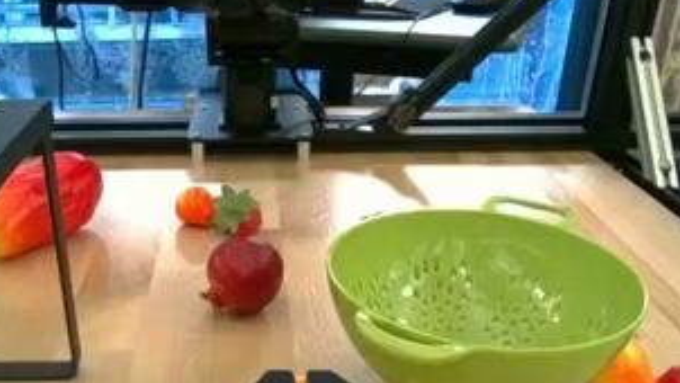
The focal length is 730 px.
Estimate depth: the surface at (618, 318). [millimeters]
approx. 357 mm

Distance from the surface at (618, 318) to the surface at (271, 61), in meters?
approx. 0.46 m

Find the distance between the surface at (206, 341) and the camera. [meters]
approx. 0.42 m

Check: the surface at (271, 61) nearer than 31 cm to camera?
no

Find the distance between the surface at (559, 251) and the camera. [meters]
approx. 0.41 m

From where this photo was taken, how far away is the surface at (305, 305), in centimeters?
approx. 47 cm

